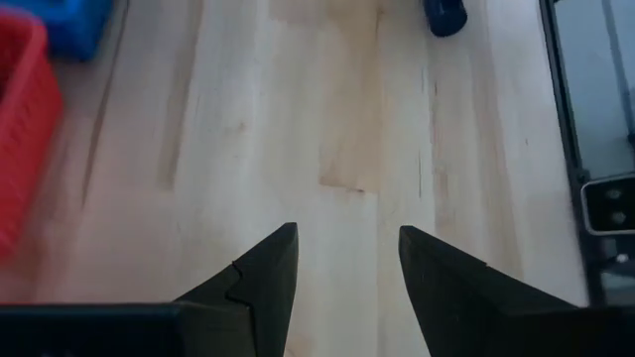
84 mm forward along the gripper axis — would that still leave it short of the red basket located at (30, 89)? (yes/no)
No.

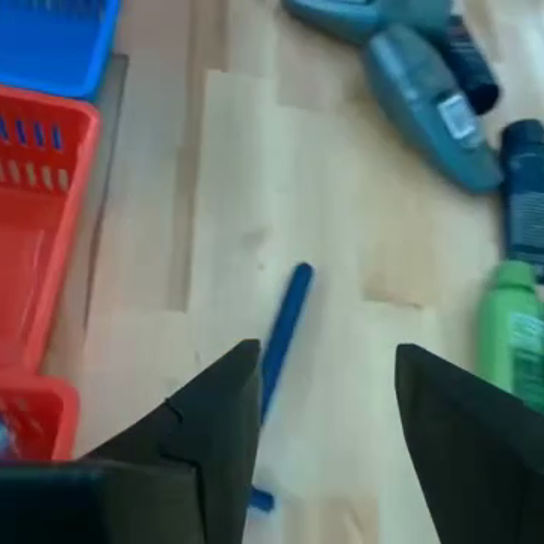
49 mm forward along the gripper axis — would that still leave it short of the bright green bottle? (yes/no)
Yes.

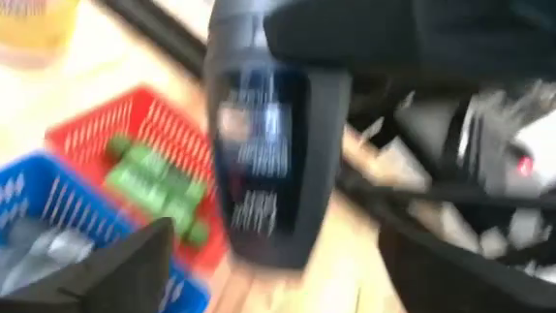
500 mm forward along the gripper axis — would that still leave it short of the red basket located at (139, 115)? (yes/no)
No.

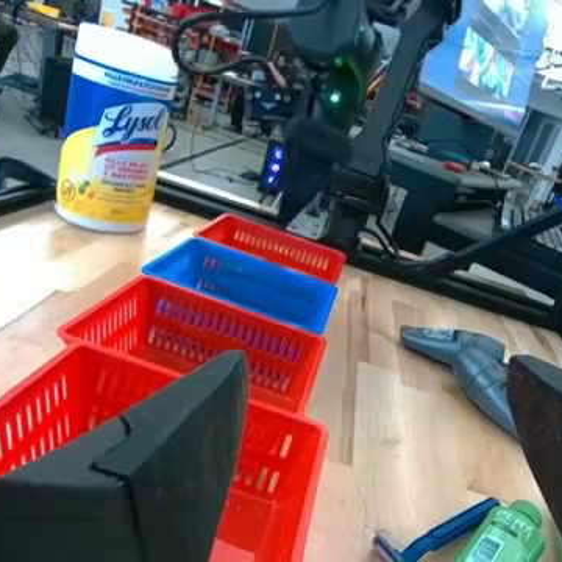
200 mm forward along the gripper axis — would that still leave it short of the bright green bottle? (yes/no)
No.

